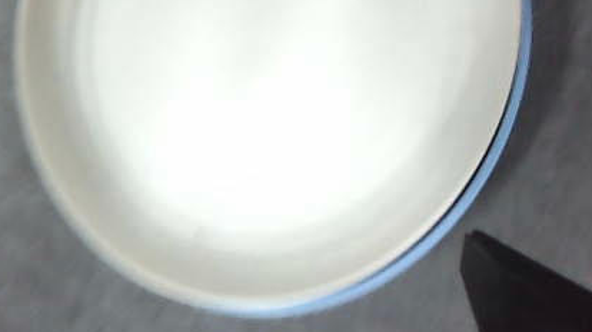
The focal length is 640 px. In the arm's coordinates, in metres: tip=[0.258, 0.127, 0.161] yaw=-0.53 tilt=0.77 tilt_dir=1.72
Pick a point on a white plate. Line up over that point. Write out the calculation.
White plate: pixel (268, 29)
Going straight down, the gripper lands at: (395, 244)
Error right in the picture ≈ -0.052 m
Error up in the picture ≈ 0.085 m
Picture right, in the arm's axes = (cos(yaw), sin(yaw)) = (cos(-0.53), sin(-0.53)) = (0.863, -0.506)
Picture up, in the arm's axes = (-sin(yaw), cos(yaw)) = (0.506, 0.863)
Move = error right * picture right + error up * picture up = -0.052 * (0.863, -0.506) + 0.085 * (0.506, 0.863) = (-0.002, 0.100) m
Goal = tip + move = (0.258, 0.127) + (-0.002, 0.100) = (0.256, 0.227) m
Distance to move = sqrt((-0.002)^2 + 0.100^2) = 0.100 m
Lined up to begin with (within 0.02 m)? 0.100 >= 0.02, so no
